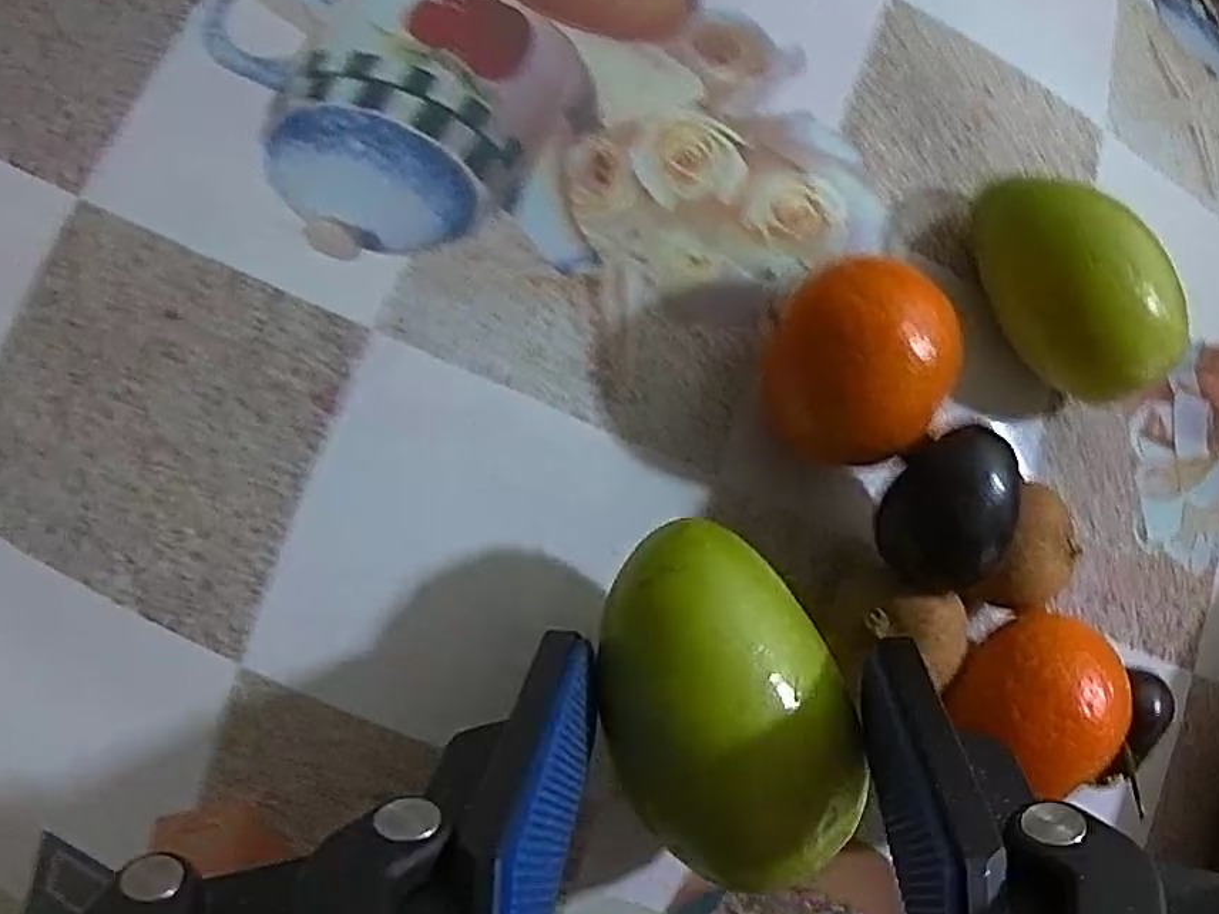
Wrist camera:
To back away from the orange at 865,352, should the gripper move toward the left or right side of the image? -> left
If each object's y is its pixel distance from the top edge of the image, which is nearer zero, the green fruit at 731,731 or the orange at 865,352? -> the orange
